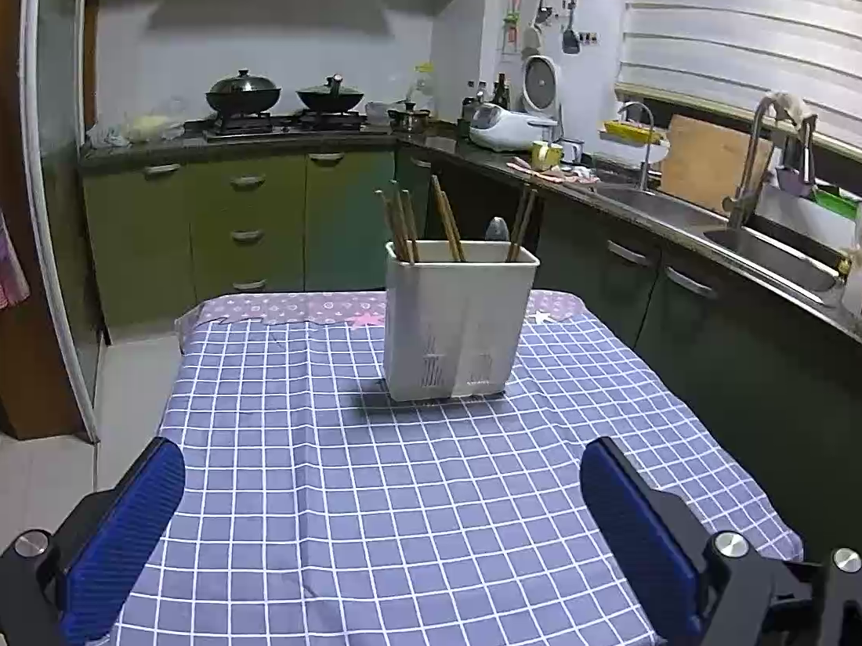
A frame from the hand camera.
**How far does the camera sit from the checked tablecloth at [386, 502]? Report lengths in cm.**
38.7 cm

**the white utensil holder at [457, 318], width
Report lengths in cm.**
14.4 cm

